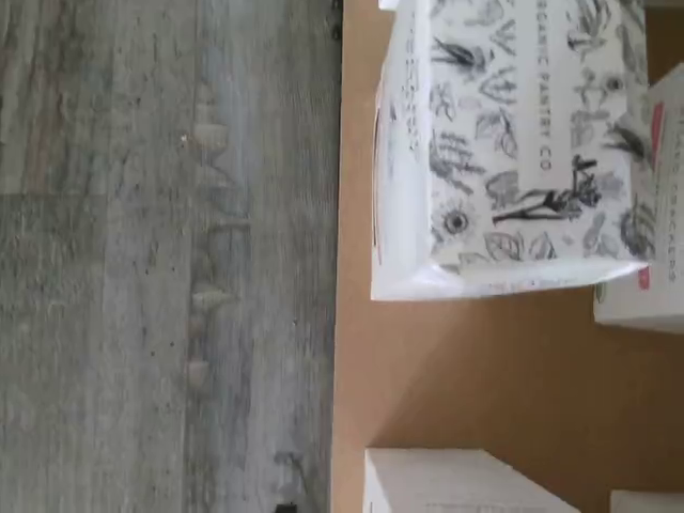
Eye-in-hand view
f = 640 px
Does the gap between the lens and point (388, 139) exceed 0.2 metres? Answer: yes
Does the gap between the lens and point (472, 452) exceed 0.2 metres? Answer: yes
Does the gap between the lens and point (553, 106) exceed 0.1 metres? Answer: yes
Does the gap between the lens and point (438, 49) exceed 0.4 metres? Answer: no
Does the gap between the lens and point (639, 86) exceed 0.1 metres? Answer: yes
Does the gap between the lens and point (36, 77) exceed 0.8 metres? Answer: no
